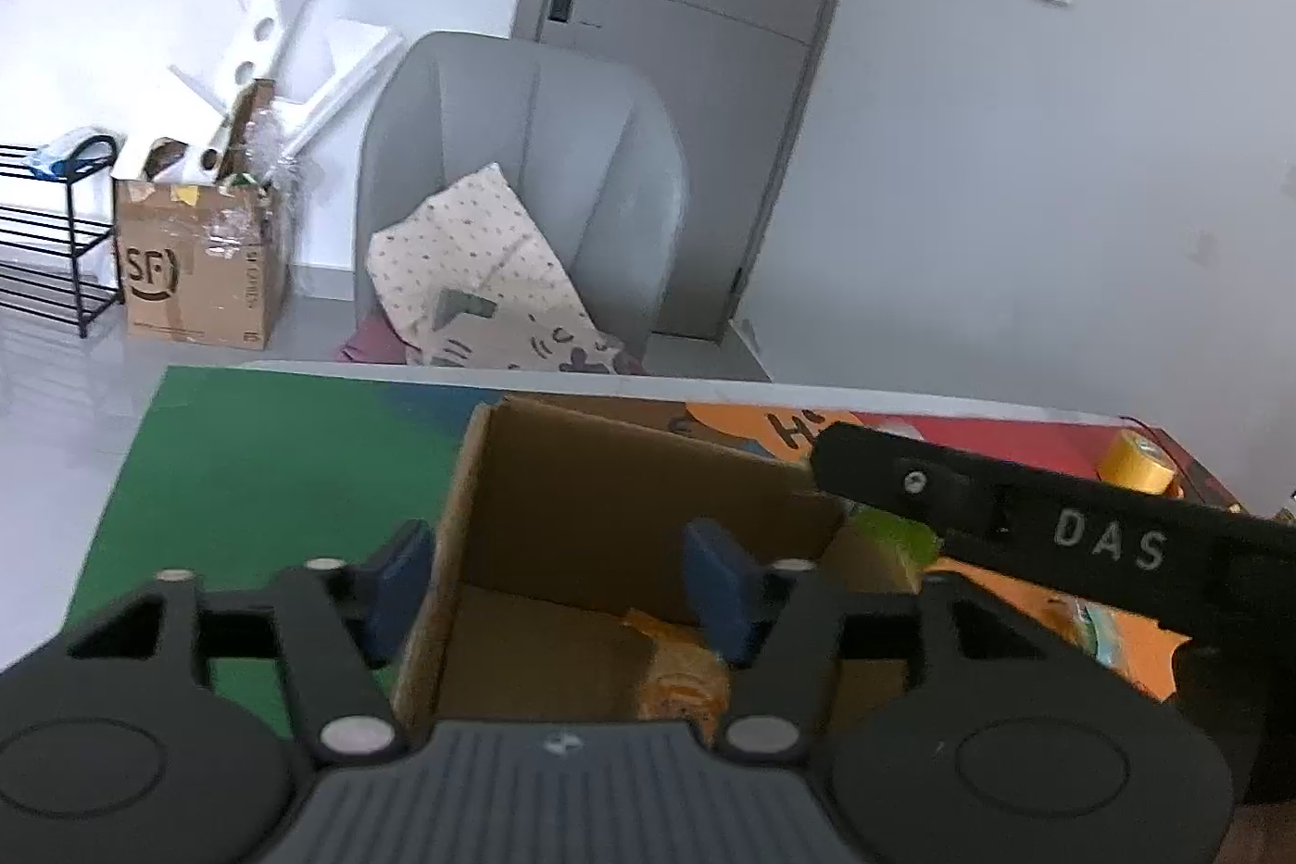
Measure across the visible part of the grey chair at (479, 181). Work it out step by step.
True size ≈ 46.0 cm
Edge pixels: (359, 164), (685, 211)
Size in the image = √((685 − 359)² + (211 − 164)²) = 329 px
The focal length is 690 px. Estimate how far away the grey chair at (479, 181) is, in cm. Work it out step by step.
Distance from the camera = focal length × true size ÷ size in the image = 690 × 46.0 ÷ 329 = 96.5 cm
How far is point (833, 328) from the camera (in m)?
1.68
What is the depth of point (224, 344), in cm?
159.5
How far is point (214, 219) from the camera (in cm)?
142.1
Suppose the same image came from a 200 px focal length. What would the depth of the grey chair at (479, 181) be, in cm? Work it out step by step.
Distance from the camera = focal length × true size ÷ size in the image = 200 × 46.0 ÷ 329 = 28.0 cm
